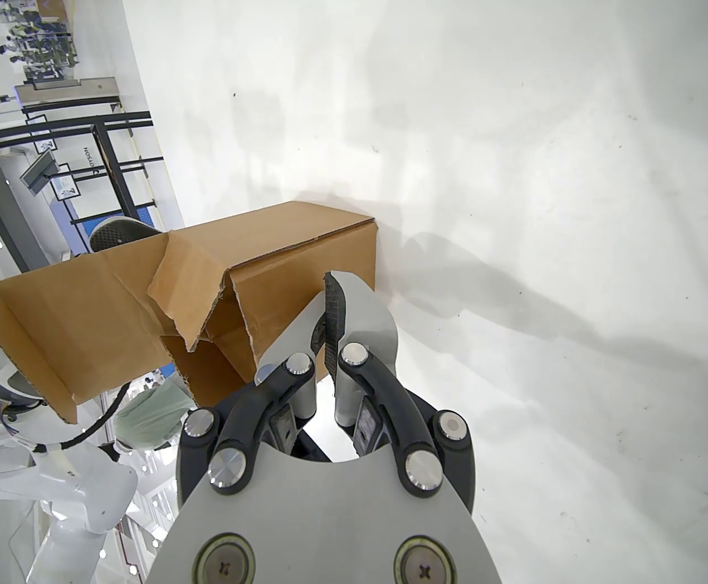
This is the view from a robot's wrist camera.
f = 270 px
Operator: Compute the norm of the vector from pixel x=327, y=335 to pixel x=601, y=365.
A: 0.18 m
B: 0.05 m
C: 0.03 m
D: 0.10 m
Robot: D
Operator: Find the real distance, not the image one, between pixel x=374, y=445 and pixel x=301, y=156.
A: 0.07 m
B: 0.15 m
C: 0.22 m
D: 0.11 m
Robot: B
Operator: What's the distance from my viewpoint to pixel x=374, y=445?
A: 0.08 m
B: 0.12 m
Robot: A
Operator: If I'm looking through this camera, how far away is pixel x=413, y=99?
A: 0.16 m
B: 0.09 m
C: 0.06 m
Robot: B
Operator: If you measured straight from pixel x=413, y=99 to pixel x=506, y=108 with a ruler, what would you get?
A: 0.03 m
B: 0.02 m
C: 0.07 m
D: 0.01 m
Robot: A
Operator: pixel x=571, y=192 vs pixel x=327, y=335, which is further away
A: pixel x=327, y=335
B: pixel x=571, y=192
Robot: A
